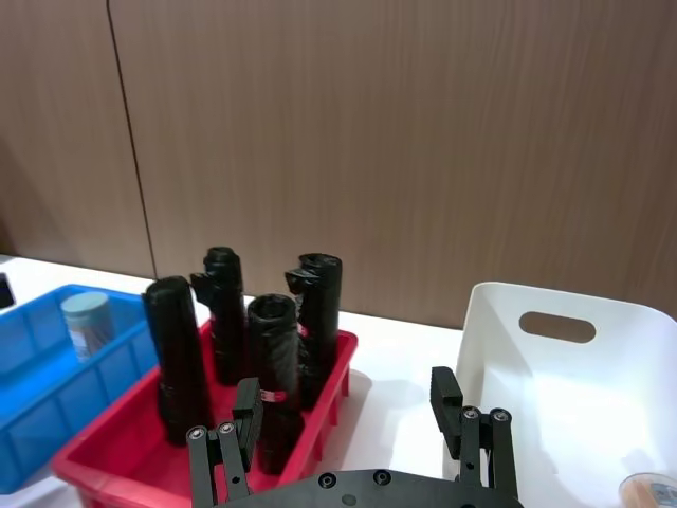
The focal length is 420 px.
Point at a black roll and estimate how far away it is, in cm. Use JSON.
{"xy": [184, 407], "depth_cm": 38.4}
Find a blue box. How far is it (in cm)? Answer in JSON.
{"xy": [53, 394], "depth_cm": 37.5}
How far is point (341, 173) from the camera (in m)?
0.577
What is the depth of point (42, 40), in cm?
63.5
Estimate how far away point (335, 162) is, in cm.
57.4
